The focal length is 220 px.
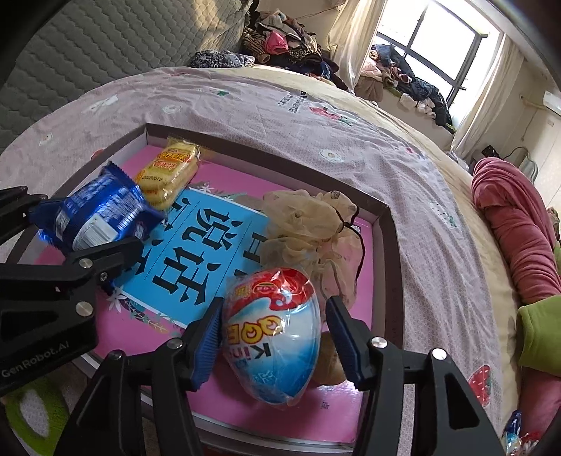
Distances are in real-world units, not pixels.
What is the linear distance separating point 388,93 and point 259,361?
2684 millimetres

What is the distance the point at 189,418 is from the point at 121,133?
13.44 inches

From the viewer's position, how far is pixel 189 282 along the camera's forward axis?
137mm

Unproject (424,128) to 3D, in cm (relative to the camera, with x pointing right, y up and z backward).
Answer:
(172.2, 138.0, -182.9)

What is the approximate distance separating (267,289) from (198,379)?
0.160ft

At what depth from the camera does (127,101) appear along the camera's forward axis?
0.919ft

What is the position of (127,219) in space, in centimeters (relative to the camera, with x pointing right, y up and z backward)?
(-9.3, 1.6, -10.8)

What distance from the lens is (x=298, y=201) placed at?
14.3 centimetres

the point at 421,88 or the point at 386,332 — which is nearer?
the point at 386,332

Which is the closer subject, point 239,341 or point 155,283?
point 239,341

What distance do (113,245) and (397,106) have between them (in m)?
2.717

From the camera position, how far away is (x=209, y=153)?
209mm

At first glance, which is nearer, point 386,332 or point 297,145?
point 386,332

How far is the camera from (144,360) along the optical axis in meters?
0.062

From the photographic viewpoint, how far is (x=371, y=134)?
44.3cm

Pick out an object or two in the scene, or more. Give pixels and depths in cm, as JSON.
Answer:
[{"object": "wrapped chocolate egg", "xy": [274, 333], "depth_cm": 8.0}]

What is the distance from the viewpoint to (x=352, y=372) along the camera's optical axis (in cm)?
6.5

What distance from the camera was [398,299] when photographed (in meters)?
0.142
